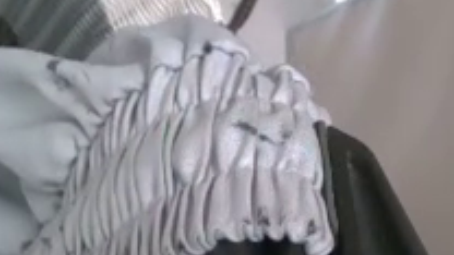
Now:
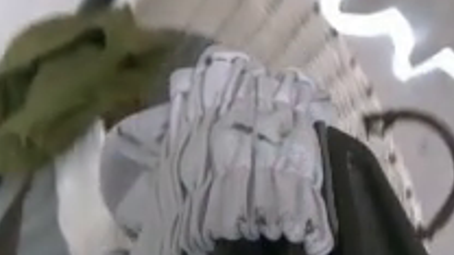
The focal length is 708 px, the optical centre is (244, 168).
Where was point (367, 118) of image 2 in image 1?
out of view
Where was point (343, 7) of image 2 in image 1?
out of view
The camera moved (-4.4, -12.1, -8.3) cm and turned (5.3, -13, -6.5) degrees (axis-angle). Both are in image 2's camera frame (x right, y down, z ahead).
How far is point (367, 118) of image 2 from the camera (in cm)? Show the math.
Match in image 1: out of view, so can't triangulate
Depth ≈ 74.6 cm
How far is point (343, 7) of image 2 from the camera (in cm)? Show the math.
Match in image 1: out of view, so can't triangulate
Depth ≈ 142.2 cm
